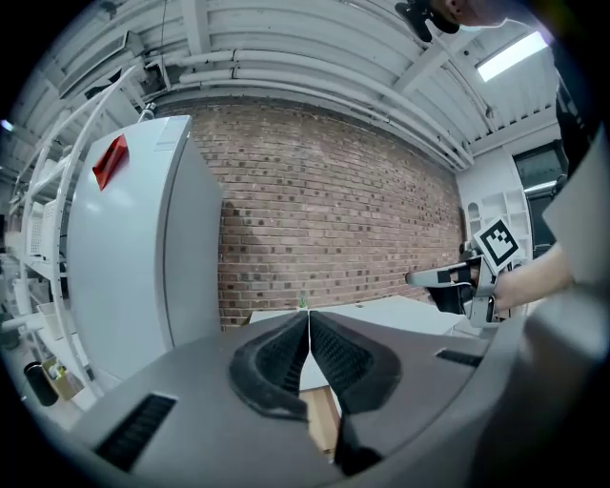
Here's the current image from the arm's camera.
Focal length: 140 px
Which of the surface at (239,152) and the surface at (322,127) is the camera farther from?

The surface at (322,127).

What distance is the surface at (330,216) from the camera at?

101.5 cm.

For this image, is the camera closer to the surface at (198,260) or not, when compared with the surface at (365,193)? Answer yes or no.

Yes.

Give me the depth of the surface at (369,171).

114.9 cm.

Please tell me the depth of the surface at (399,269) as seen from the camera.

116.9 cm.

Straight-line distance, the surface at (330,216) to the surface at (399,269)?

82.3 cm.

